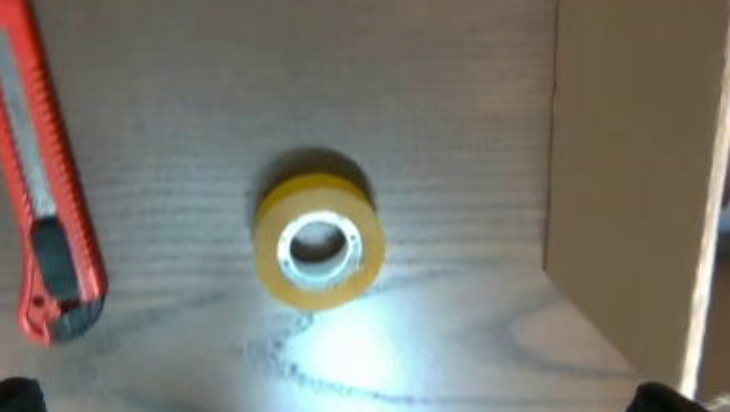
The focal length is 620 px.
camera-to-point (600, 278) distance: 244 mm
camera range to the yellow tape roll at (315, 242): 270 mm
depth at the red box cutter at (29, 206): 236 mm
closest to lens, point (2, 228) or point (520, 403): Point (2, 228)
